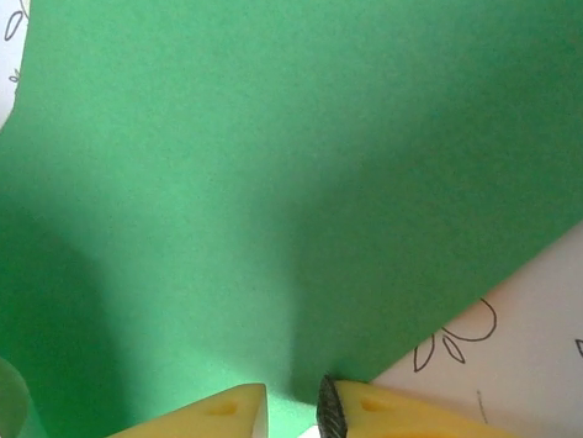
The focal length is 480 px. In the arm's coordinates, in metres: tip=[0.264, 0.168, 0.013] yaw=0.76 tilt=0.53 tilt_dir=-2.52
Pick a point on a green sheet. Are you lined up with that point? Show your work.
Green sheet: pixel (285, 141)
Going straight down, the gripper lands at: (307, 394)
Error right in the image ≈ -0.002 m
Error up in the image ≈ 0.052 m
Image right, in the arm's axes = (cos(yaw), sin(yaw)) = (cos(0.76), sin(0.76)) = (0.725, 0.689)
Image up, in the arm's axes = (-sin(yaw), cos(yaw)) = (-0.689, 0.725)
Move = error right · image right + error up · image up = -0.002 · (0.725, 0.689) + 0.052 · (-0.689, 0.725) = (-0.037, 0.036) m
Target = tip + move = (0.264, 0.168) + (-0.037, 0.036) = (0.227, 0.204) m
Length of the move = √((-0.037)² + 0.036²) = 0.052 m
Lined up (within 0.02 m)? 0.052 ≥ 0.02, so no
